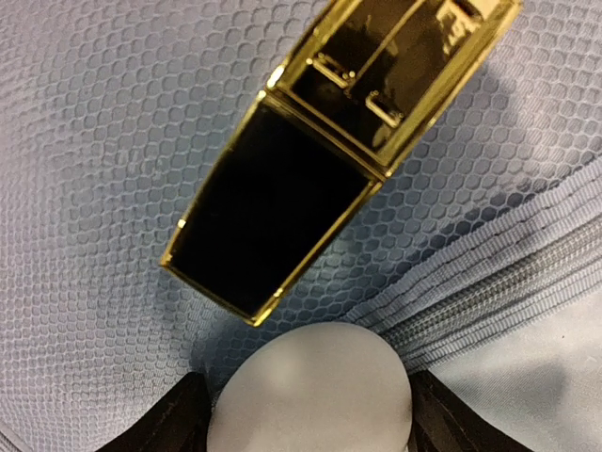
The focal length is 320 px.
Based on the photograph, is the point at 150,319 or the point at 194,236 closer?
the point at 194,236

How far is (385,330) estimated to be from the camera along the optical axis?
7.9cm

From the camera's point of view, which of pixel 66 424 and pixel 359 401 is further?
pixel 66 424

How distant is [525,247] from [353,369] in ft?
0.161

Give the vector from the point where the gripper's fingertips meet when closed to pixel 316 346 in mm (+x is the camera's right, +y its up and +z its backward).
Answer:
(2, 24, 23)

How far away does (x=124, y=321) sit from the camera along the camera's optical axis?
0.273 ft

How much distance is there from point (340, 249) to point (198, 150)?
39 mm

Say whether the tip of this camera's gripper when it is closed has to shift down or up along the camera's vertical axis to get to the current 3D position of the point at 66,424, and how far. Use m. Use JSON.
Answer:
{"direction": "down", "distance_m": 0.027}

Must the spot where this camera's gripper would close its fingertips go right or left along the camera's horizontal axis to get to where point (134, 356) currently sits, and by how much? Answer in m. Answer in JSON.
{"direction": "left", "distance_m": 0.055}

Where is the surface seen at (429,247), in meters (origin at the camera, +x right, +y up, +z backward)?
(0.029, -0.005, -0.070)

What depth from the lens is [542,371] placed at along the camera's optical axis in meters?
0.068

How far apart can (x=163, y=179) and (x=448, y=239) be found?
68mm

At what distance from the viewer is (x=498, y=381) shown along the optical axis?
7.5 cm

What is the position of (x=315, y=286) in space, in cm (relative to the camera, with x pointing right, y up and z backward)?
(0.3, -1.5, -7.7)

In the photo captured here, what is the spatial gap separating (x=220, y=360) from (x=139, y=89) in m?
0.076

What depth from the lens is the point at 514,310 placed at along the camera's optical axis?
69mm

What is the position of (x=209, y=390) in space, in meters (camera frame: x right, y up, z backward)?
(-0.030, -0.053, -0.090)

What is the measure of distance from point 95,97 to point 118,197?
26 mm

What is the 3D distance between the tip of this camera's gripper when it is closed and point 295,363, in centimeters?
3.4

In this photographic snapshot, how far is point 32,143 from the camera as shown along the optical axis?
6.4 cm

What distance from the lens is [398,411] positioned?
0.220 ft

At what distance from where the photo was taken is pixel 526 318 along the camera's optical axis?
69 millimetres

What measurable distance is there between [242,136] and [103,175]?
4.3 cm

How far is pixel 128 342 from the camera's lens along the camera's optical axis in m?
0.085
